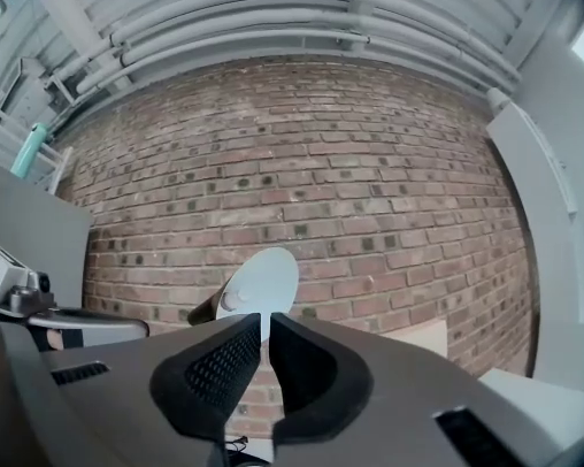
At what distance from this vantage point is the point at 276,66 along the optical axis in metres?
0.73

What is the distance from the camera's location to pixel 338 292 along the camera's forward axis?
47.3 centimetres

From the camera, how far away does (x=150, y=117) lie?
1.978 ft

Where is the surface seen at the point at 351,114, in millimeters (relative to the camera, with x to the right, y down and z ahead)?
(265, -502, 645)

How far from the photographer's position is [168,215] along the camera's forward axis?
493 mm

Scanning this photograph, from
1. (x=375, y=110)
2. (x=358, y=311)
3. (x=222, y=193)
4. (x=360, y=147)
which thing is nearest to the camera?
(x=358, y=311)

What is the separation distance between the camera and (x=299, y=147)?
58.2 centimetres

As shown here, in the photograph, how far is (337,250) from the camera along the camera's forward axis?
19.75 inches

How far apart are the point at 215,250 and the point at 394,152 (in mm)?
743

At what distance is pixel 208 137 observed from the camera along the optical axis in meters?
0.58

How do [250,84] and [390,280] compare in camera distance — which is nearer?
[390,280]

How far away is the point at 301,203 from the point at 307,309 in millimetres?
311

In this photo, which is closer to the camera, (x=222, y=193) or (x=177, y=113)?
(x=222, y=193)

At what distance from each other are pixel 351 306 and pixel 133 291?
682 millimetres

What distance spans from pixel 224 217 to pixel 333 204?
0.34 m

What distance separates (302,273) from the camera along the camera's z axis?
0.48 meters

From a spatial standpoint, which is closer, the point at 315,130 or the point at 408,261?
the point at 408,261

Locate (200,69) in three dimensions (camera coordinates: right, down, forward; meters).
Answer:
(-0.527, -1.009, 0.719)

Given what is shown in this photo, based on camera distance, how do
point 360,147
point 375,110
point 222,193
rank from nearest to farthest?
point 222,193 < point 360,147 < point 375,110

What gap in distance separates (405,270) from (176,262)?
0.70 metres

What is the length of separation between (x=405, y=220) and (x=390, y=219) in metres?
0.06

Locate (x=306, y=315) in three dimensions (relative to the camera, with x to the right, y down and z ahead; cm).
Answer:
(4.2, 22.3, 45.2)

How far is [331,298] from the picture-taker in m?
0.47
